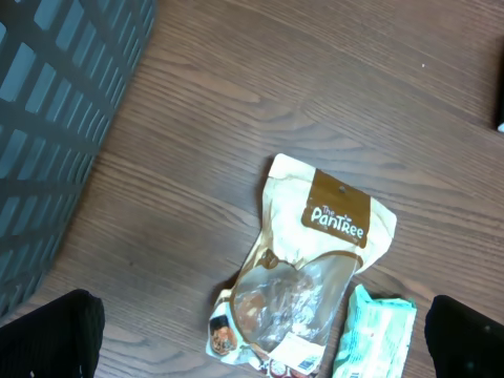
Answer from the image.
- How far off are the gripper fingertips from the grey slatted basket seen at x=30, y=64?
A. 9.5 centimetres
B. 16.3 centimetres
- B
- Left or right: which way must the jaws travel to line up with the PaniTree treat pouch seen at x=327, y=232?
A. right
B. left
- A
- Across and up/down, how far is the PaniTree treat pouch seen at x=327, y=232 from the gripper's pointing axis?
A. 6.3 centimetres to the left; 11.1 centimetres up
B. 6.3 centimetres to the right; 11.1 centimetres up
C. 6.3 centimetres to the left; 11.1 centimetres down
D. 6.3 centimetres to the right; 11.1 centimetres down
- D
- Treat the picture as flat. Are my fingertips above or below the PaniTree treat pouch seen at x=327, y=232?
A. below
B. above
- A
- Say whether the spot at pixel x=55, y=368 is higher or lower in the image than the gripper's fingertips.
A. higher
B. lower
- B
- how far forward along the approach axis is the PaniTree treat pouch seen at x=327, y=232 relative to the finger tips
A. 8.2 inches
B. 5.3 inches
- A
